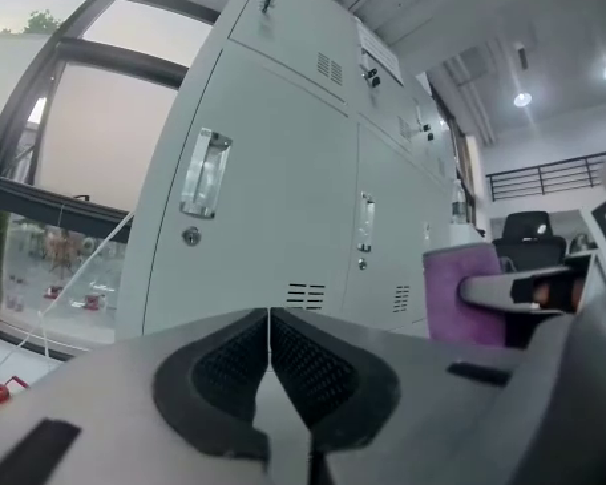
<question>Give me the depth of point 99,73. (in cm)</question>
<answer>47.0</answer>
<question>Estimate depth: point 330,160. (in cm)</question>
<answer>31.8</answer>
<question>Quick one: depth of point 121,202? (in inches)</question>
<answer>27.2</answer>
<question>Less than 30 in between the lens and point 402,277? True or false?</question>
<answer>true</answer>
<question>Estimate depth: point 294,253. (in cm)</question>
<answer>28.1</answer>
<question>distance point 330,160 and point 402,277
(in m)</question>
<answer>0.321</answer>
